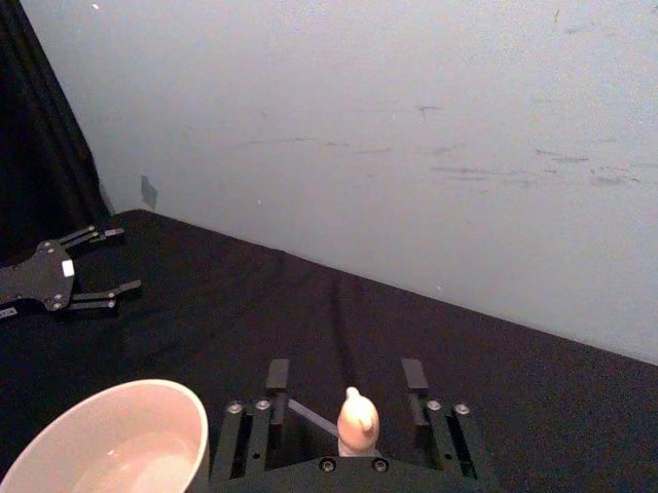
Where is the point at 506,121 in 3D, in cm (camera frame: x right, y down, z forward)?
(15.6, -10.9, 35.1)

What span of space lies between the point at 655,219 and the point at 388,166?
24.1 cm

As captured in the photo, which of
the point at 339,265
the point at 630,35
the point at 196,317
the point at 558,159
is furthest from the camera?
the point at 339,265

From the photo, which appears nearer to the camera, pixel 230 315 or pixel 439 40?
pixel 439 40

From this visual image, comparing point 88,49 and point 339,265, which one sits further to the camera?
point 88,49

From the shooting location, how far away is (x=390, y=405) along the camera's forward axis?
35.9 centimetres

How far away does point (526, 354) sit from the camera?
38.3 centimetres

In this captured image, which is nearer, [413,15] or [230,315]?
[413,15]

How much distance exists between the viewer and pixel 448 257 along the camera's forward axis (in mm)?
452

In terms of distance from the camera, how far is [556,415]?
0.33 meters

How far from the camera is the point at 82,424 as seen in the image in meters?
0.30

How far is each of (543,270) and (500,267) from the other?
1.62 inches

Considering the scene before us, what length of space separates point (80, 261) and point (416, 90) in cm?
61.2

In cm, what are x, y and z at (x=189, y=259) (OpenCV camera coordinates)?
(-21.7, 2.0, 64.1)

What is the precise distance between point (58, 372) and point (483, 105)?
20.37 inches

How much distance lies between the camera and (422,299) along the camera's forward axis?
475 millimetres

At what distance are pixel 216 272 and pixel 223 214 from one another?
0.13 meters

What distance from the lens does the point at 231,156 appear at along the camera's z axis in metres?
0.60

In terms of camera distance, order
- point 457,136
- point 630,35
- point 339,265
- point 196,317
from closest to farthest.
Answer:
point 630,35, point 457,136, point 196,317, point 339,265

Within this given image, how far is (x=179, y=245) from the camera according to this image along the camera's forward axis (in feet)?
2.25

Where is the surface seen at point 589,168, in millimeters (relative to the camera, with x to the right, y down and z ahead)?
(215, -64, 328)

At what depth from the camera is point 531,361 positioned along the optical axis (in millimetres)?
377

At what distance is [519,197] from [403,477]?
335 millimetres
